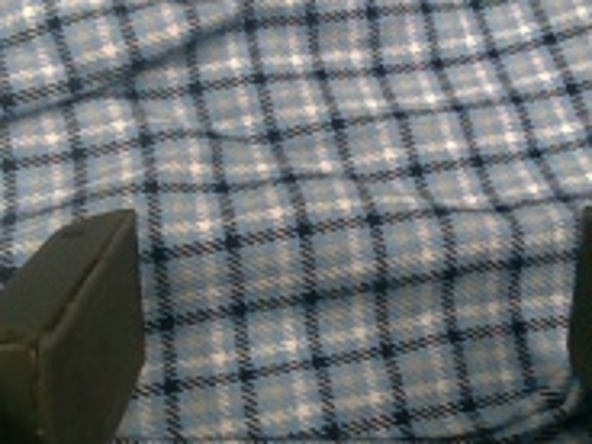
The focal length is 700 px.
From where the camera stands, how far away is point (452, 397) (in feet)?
0.452

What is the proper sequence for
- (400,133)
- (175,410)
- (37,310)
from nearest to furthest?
(37,310)
(175,410)
(400,133)

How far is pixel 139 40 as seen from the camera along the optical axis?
0.477 ft

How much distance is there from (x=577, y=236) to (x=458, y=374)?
0.120ft

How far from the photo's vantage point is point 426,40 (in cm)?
15.9

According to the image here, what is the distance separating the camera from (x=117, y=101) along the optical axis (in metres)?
0.146

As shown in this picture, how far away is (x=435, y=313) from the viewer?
0.459 ft

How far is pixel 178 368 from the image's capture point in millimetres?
131

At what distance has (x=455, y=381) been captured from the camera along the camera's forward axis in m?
0.139

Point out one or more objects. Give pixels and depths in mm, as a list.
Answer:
- cloth (339, 143): 152 mm

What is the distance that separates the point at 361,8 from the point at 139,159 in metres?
0.060

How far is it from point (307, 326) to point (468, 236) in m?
0.036

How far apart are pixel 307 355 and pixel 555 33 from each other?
0.304 ft

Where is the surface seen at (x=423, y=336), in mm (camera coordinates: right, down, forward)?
(25, 23, 140)

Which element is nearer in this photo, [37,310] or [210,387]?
[37,310]

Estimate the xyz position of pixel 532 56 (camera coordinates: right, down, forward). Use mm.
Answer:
(54, -38, 159)

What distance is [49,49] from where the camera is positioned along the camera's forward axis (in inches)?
5.62

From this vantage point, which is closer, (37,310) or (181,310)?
(37,310)
